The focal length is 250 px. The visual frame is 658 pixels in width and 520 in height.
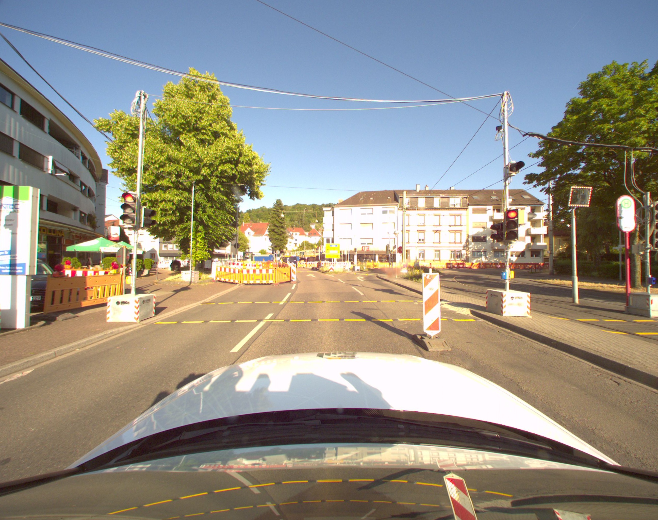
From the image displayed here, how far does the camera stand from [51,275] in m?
6.34

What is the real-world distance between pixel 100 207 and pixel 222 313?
36.9 metres

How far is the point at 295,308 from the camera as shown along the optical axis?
300 inches

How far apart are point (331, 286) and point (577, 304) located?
34.3 ft

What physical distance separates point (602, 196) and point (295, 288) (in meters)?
17.0

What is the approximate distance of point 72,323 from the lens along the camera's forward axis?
584 cm

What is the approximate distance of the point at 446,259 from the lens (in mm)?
47034

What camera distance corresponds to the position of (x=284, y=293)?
11102 millimetres

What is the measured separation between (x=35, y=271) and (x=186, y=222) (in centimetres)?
1254

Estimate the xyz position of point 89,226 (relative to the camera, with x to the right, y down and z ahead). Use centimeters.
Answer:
(-2403, -313, 2421)

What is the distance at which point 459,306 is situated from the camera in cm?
758

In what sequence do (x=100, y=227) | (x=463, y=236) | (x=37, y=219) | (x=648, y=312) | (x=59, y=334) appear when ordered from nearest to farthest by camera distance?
(x=59, y=334), (x=37, y=219), (x=648, y=312), (x=100, y=227), (x=463, y=236)

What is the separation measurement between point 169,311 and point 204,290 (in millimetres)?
4950

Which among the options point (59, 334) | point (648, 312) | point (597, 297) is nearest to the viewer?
point (59, 334)

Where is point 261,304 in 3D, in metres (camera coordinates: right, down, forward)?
(-2.51, 1.58, 8.53)

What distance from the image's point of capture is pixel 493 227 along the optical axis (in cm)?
708

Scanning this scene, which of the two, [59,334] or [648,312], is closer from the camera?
[59,334]

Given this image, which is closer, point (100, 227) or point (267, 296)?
point (267, 296)

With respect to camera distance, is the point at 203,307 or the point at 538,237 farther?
the point at 538,237

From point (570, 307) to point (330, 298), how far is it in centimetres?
836

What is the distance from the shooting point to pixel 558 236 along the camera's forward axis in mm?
53751

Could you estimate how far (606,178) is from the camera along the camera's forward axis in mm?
14814

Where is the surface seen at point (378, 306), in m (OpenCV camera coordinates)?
(1.47, 1.54, 8.02)
